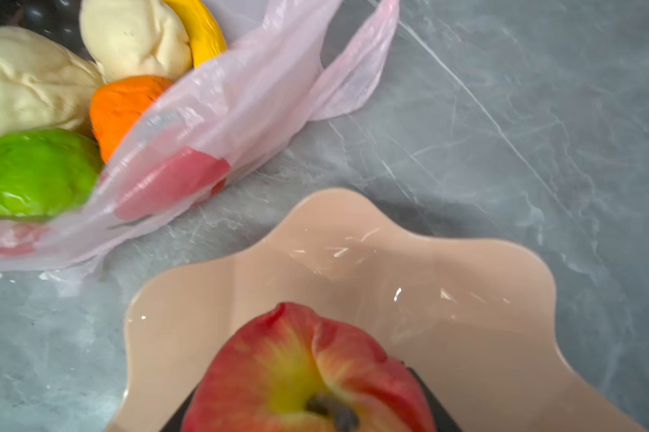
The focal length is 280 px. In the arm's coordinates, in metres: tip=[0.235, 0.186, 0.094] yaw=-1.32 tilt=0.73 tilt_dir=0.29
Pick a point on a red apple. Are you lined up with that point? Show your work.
Red apple: pixel (304, 397)
Where the gripper would land, going straight down: (302, 383)
Gap right in the picture ≈ 0.001 m
Gap up in the picture ≈ 0.005 m (measured in the arm's xy plane; from this camera angle, the point appears below the landing spot)
Picture right, in the arm's axes = (cos(yaw), sin(yaw)) = (cos(-1.32), sin(-1.32)) = (0.248, -0.969)
Picture up, in the arm's axes = (-sin(yaw), cos(yaw)) = (0.969, 0.248)
Move = gap right * picture right + gap up * picture up = 0.001 * (0.248, -0.969) + 0.005 * (0.969, 0.248) = (0.005, 0.000) m
Target = tip + move = (0.235, 0.186) + (0.005, 0.000) = (0.240, 0.186) m
Distance to move = sqrt(0.005^2 + 0.000^2) = 0.005 m
Lined up (within 0.02 m)? 0.005 < 0.02, so yes
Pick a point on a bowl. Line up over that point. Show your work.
Bowl: pixel (449, 265)
Where the gripper would land, going straight down: (302, 383)
Gap right in the picture ≈ 0.075 m
Gap up in the picture ≈ 0.042 m
Picture right, in the arm's axes = (cos(yaw), sin(yaw)) = (cos(-1.32), sin(-1.32)) = (0.248, -0.969)
Picture up, in the arm's axes = (-sin(yaw), cos(yaw)) = (0.969, 0.248)
Move = gap right * picture right + gap up * picture up = 0.075 * (0.248, -0.969) + 0.042 * (0.969, 0.248) = (0.059, -0.062) m
Target = tip + move = (0.235, 0.186) + (0.059, -0.062) = (0.294, 0.124) m
Distance to move = sqrt(0.059^2 + (-0.062)^2) = 0.086 m
Lined up already (within 0.02 m)? 0.086 >= 0.02, so no
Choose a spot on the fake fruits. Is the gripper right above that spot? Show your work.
Fake fruits: pixel (22, 81)
Where the gripper would land, going straight down: (302, 383)
Gap right in the picture ≈ -0.166 m
Gap up in the picture ≈ 0.145 m
Picture right, in the arm's axes = (cos(yaw), sin(yaw)) = (cos(-1.32), sin(-1.32)) = (0.248, -0.969)
Picture up, in the arm's axes = (-sin(yaw), cos(yaw)) = (0.969, 0.248)
Move = gap right * picture right + gap up * picture up = -0.166 * (0.248, -0.969) + 0.145 * (0.969, 0.248) = (0.099, 0.197) m
Target = tip + move = (0.235, 0.186) + (0.099, 0.197) = (0.334, 0.383) m
Distance to move = sqrt(0.099^2 + 0.197^2) = 0.220 m
Lined up (within 0.02 m)? 0.220 >= 0.02, so no
